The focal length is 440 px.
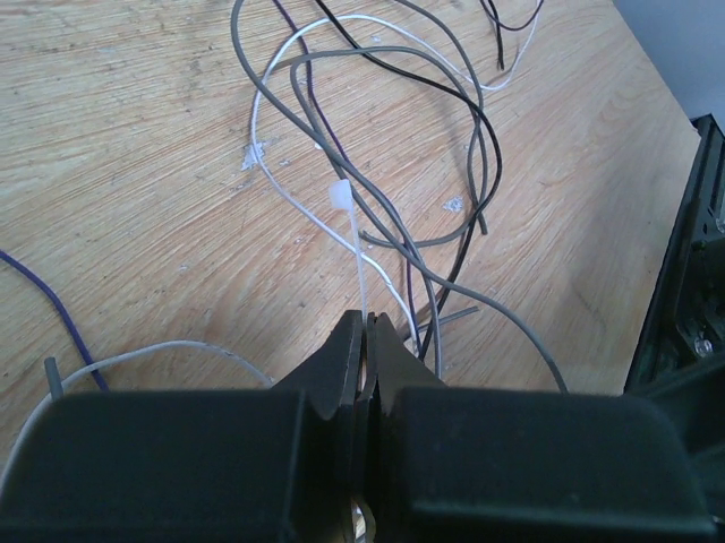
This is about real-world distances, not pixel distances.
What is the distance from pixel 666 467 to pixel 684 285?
0.40 m

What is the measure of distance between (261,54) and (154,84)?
56 millimetres

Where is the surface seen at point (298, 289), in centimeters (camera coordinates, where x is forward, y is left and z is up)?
(18.3, 2.7, -0.7)

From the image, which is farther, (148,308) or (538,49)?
(538,49)

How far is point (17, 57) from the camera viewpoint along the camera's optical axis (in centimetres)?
15.1

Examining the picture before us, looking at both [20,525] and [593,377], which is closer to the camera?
[20,525]

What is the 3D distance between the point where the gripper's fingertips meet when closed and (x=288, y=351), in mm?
35

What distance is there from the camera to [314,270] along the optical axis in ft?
0.62

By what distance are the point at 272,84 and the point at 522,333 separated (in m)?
0.19

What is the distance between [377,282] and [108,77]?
13.6cm

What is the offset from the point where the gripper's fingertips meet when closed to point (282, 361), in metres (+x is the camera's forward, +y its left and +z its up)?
(0.020, 0.025, -0.016)

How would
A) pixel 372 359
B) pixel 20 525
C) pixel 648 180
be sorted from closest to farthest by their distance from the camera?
pixel 20 525 → pixel 372 359 → pixel 648 180

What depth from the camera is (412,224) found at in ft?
0.75

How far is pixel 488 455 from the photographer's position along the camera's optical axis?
0.03 metres

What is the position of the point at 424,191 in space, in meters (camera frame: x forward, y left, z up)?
(0.241, -0.033, 0.044)

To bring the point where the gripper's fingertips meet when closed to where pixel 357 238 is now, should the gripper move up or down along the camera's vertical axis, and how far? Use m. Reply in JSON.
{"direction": "up", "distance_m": 0.033}

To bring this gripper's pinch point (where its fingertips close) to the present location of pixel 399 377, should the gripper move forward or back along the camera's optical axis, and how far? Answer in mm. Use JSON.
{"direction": "back", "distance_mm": 62}

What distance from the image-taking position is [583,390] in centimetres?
26.7

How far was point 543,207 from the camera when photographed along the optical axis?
300 millimetres

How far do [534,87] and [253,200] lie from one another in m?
0.26

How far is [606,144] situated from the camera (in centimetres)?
38.3

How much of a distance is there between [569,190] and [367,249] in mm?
197

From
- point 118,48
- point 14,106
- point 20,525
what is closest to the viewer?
point 20,525

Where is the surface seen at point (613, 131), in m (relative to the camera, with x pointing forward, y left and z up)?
(0.399, -0.228, 0.128)

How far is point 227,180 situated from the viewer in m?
0.18

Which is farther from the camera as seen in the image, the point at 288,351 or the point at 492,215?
the point at 492,215

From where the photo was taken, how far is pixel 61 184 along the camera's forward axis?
0.15 metres
